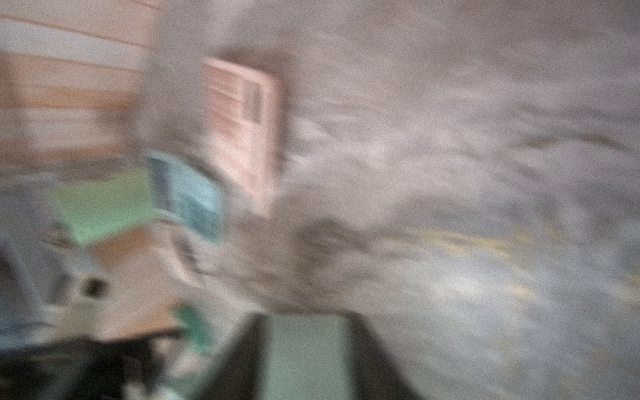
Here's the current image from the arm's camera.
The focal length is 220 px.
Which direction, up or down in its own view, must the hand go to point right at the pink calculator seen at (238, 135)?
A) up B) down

A) up

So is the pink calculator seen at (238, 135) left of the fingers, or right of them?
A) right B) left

B) left

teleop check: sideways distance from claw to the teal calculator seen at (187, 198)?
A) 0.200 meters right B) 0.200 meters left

B) 0.200 meters left

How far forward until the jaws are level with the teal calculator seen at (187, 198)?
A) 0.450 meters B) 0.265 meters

B) 0.265 meters

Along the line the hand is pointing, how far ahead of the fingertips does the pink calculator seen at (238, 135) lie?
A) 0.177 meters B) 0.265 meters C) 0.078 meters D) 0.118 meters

A) 0.177 meters

